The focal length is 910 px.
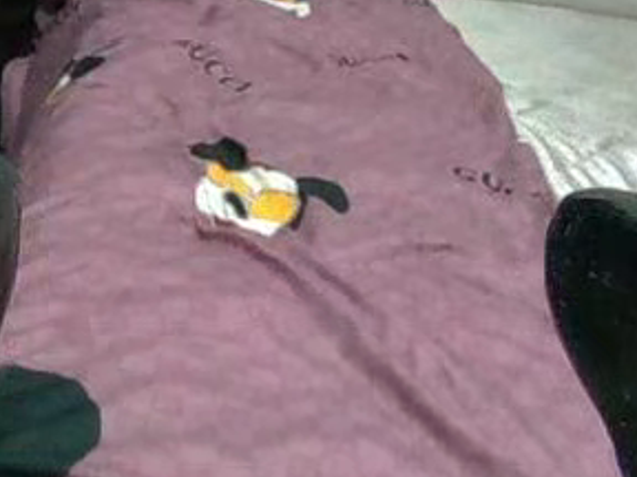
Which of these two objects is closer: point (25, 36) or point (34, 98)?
point (34, 98)

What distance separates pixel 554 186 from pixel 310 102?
0.754 feet

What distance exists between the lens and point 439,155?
772 millimetres

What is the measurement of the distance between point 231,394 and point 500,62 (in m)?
0.734

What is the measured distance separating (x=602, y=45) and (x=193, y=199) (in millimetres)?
792

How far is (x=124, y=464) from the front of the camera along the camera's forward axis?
416 mm

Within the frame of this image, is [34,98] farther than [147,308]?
Yes

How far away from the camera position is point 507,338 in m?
0.558

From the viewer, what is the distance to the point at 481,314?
573mm

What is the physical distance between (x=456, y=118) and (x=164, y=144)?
0.290 metres

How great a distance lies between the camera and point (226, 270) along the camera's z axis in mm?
573

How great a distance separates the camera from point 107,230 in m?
0.594

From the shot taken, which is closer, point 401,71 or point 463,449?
point 463,449

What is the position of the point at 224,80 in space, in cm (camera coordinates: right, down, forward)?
(-8.9, -14.8, 82.8)

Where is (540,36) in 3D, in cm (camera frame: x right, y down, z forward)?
(29.9, -27.6, 123.2)

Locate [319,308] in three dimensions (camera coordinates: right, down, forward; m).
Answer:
(-0.001, 0.041, 0.550)

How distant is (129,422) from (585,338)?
37.1 cm

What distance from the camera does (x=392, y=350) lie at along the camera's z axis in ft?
1.734

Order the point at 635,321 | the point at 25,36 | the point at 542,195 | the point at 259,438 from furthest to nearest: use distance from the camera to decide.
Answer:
the point at 25,36 > the point at 542,195 > the point at 259,438 > the point at 635,321

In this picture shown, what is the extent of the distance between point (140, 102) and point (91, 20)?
0.752 feet

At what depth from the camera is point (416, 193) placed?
2.302 ft

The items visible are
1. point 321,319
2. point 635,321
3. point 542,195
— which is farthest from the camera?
point 542,195

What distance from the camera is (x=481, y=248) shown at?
2.115 ft
